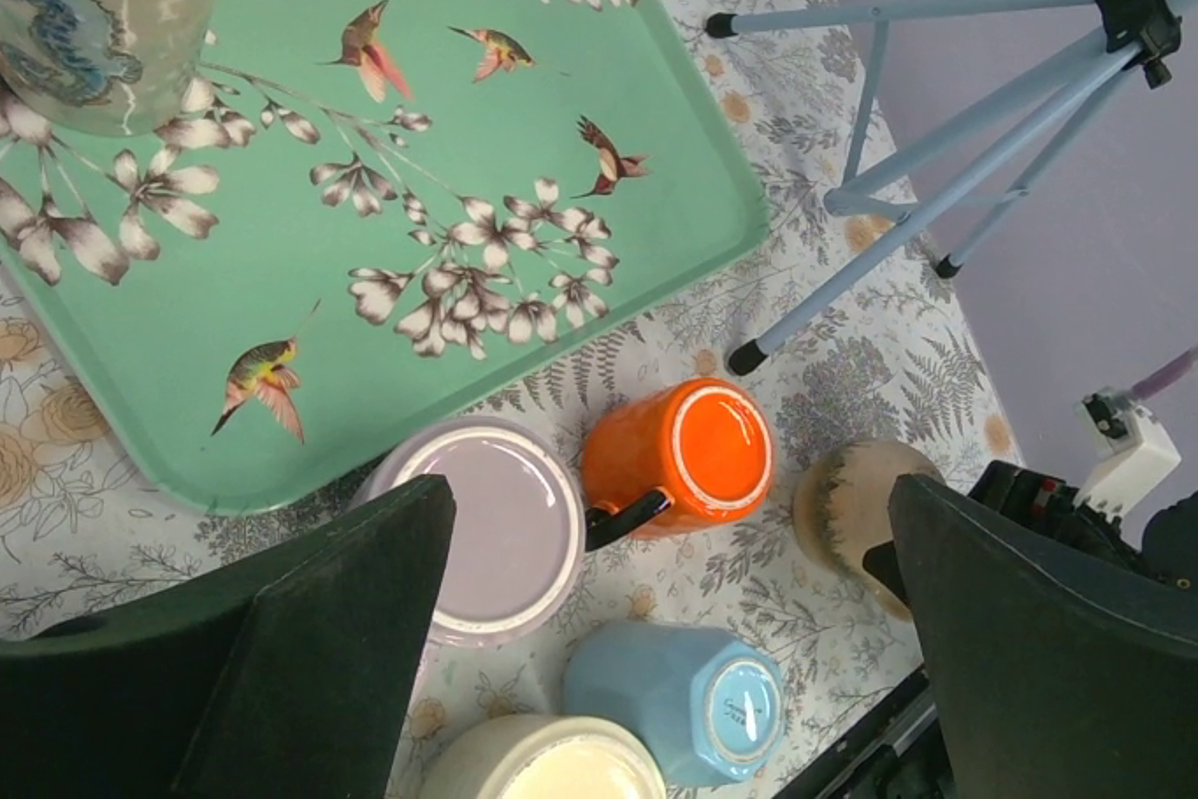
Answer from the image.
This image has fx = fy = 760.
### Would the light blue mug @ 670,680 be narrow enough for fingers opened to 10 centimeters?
Yes.

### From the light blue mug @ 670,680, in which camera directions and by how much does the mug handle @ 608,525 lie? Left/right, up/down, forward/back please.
3.4 centimeters to the left, then 6.4 centimeters up, then 5.2 centimeters forward.

